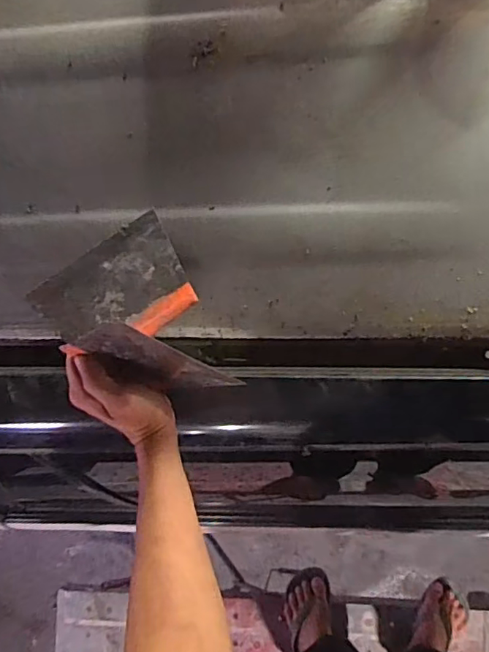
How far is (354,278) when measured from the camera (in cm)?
52.7

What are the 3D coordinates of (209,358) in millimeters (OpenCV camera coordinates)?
(-36, 34, 555)

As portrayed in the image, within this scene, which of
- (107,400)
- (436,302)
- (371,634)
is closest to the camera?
(107,400)

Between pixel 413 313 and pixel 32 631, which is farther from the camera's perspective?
pixel 32 631

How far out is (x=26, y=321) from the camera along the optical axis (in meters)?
0.560

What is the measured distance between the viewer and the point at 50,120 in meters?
0.561

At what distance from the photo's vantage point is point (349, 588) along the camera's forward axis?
2.153 meters

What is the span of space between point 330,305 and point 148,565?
11.16 inches

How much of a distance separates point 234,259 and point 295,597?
960 millimetres

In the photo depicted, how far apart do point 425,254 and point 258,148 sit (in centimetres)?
19.5

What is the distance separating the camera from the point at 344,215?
0.527 metres

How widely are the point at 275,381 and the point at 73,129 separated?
33.3 cm

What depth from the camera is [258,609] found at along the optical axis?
1251mm

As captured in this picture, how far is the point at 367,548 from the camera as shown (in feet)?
7.133

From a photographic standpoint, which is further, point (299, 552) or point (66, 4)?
point (299, 552)

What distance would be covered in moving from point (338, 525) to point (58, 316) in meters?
1.084

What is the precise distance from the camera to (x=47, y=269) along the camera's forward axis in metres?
0.552

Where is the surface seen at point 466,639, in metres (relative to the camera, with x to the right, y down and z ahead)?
(0.480, 0.677, 1.158)

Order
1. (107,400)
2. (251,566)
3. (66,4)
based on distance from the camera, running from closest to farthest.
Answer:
1. (107,400)
2. (66,4)
3. (251,566)

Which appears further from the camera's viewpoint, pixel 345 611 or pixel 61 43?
pixel 345 611

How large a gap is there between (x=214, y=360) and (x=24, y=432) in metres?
0.223

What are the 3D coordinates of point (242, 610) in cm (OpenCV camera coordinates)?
(-0.5, 66.5, 125.2)

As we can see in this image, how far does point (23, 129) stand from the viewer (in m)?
0.562
